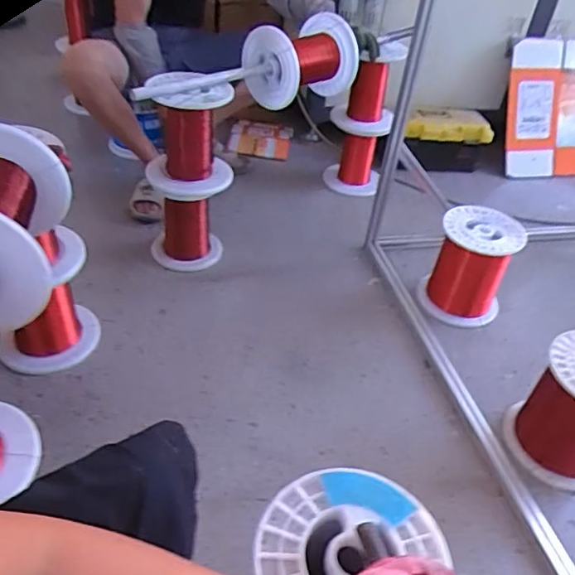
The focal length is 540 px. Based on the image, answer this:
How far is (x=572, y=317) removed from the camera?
139.0 centimetres

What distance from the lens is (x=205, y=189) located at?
131.8 cm

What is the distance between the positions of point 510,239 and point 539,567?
0.68 m

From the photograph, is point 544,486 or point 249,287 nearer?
point 544,486

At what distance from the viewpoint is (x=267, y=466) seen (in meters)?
1.02

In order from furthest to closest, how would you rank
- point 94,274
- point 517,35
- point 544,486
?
point 517,35 > point 94,274 > point 544,486

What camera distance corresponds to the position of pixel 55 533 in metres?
0.35

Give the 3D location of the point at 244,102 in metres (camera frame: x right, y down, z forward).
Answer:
(-0.144, -0.625, 1.837)

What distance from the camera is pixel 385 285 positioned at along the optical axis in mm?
1461

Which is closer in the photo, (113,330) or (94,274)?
(113,330)

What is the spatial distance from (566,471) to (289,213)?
3.227 ft

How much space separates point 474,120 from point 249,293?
40.82 inches

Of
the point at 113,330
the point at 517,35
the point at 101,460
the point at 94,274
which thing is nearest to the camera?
the point at 101,460

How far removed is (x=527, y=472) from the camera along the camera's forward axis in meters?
1.06

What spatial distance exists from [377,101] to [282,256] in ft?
2.13

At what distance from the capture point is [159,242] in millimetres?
1515

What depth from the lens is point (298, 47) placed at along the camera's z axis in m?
1.51

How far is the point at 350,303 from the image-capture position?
1.47m

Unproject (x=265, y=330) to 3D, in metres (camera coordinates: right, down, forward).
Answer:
(-0.053, 0.105, 1.310)

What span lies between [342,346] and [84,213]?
891mm

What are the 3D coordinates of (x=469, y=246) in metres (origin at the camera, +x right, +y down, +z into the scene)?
(0.426, -0.096, 1.273)

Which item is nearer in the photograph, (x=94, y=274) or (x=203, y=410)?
(x=203, y=410)

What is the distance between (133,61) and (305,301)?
84.1cm
